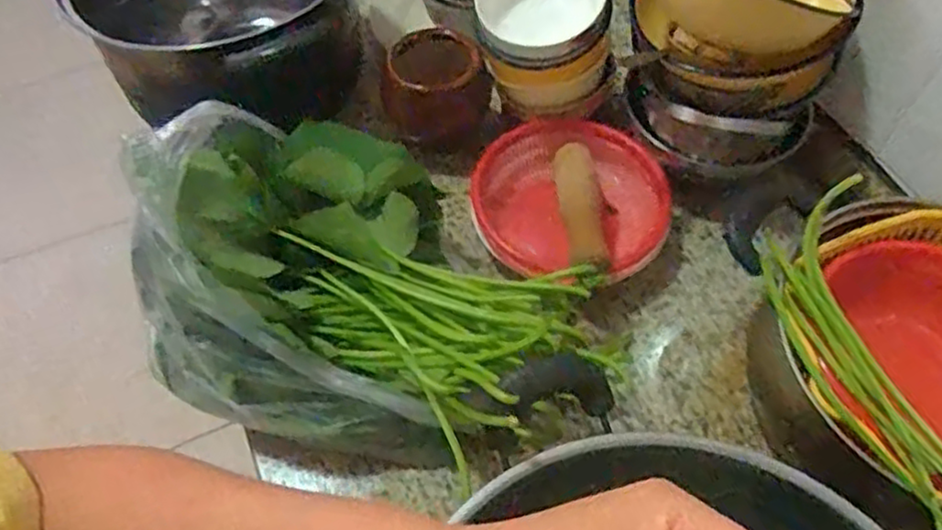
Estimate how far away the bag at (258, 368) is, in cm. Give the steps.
Edges: (206, 100), (400, 464)
Physical size ~ 30.2 cm
Size in pixels = sqrt((400 - 206)**2 + (464 - 100)**2) = 412 px
Focal length ~ 710 px
Distance = focal length * physical size / size in pixels = 710 * 30.2 / 412 = 52.0 cm
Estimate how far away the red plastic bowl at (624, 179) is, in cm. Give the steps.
Edges: (468, 200), (671, 200)
Physical size ~ 18.7 cm
Size in pixels = 671 - 468 = 203 px
Distance = focal length * physical size / size in pixels = 710 * 18.7 / 203 = 65.4 cm
